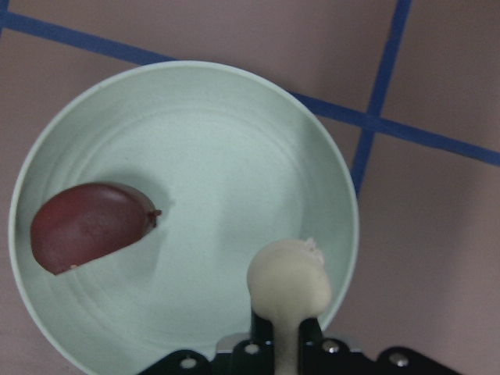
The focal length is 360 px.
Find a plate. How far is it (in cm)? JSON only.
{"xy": [244, 171], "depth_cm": 25.0}
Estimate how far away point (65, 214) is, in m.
0.204
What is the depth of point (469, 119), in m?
0.272
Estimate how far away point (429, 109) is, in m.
0.268
